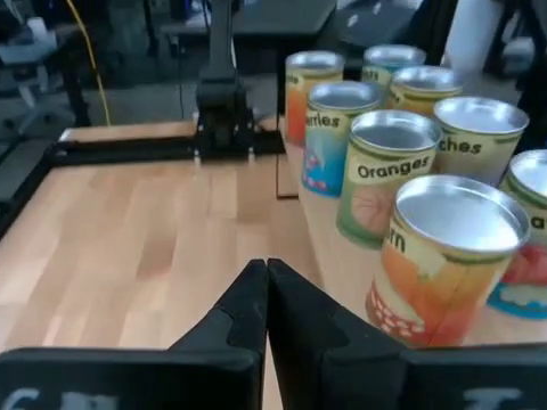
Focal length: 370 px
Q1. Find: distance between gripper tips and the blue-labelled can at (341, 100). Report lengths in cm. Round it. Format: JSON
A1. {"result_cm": 28}

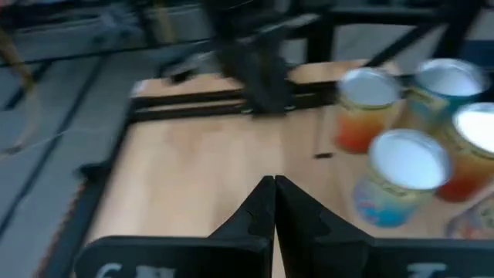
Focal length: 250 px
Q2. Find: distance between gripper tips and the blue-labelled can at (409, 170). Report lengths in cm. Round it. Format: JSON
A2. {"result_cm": 18}

